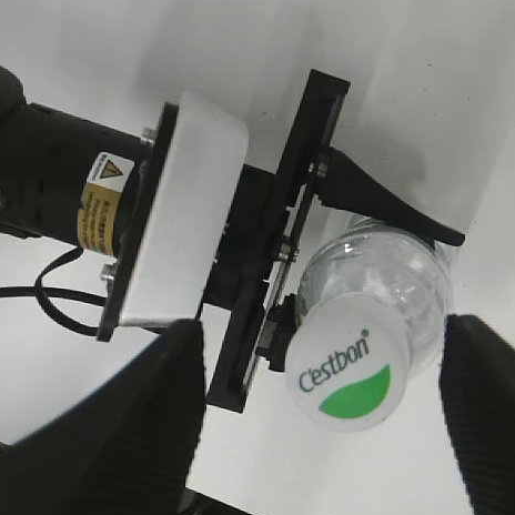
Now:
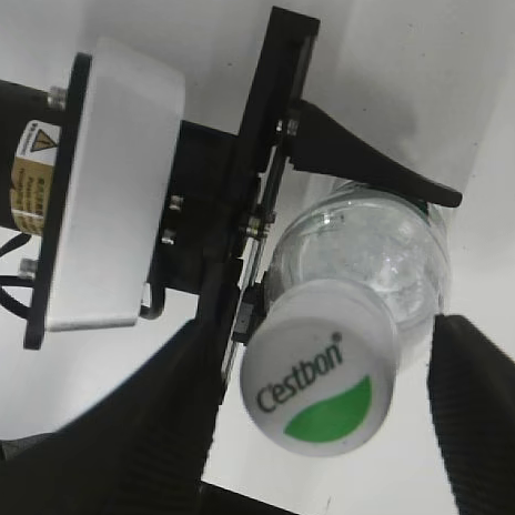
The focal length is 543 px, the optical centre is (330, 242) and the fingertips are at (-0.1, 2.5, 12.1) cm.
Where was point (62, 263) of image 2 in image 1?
[140, 269]
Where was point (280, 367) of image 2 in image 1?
[318, 356]
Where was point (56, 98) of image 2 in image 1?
[147, 137]
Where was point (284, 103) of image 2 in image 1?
[316, 149]
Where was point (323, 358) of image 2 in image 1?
[353, 349]
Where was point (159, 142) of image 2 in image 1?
[226, 177]
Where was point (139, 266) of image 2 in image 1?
[200, 277]
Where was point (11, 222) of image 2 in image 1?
[74, 237]
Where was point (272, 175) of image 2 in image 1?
[301, 209]
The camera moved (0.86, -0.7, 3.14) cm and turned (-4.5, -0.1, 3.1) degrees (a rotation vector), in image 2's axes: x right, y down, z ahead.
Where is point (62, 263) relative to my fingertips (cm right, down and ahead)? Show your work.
In image 1: (140, 269)
Lens distortion: small
Corrected for the turn = (140, 269) rotated by (4.5, 0.1, -3.1) degrees = (142, 237)
Disparity in x = 142 - 62 = 80 px
Pixels from centre = 142 - 330 = -188 px
Depth = (focal length * move right - pixels from centre * move ahead) / disparity = (543 * 0.86 - (-188) * 3.14) / 80 = (466.98 - (-590.32)) / 80 = 1057.3 / 80 = 13.2 cm
Right of the camera = (x - centre x) * depth / focal length = (62 - 330) * 13.2 / 543 = -6.5 cm
Down from the camera = (y - centre y) * depth / focal length = (263 - 242) * 13.2 / 543 = 0.5 cm
From the fingertips = (right, down, depth) - fingertips = (-6.5, 0.5, 13.2) - (-0.1, 2.5, 12.1) = (-6.4, -2.0, 1.1) cm
Would the fingertips close on that exact spot? no
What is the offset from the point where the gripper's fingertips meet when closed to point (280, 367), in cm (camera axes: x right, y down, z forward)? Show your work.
In image 1: (318, 356)
Lens distortion: small
Corrected for the turn = (318, 356) rotated by (4.5, 0.1, -3.1) degrees = (324, 313)
Disparity in y = 313 - 367 = -54 px
Pixels from centre = 313 - 242 = 71 px
Depth = (focal length * move down - pixels from centre * move ahead) / disparity = (543 * (-0.7) - 71 * 3.14) / (-54) = (-380.1 - 222.94) / (-54) = -603.04 / (-54) = 11.2 cm
Right of the camera = (x - centre x) * depth / focal length = (280 - 330) * 11.2 / 543 = -1.0 cm
Down from the camera = (y - centre y) * depth / focal length = (367 - 242) * 11.2 / 543 = 2.6 cm
From the fingertips = (right, down, depth) - fingertips = (-1.0, 2.6, 11.2) - (-0.1, 2.5, 12.1) = (-0.9, 0.1, -0.9) cm
Would the fingertips close on that exact spot? yes
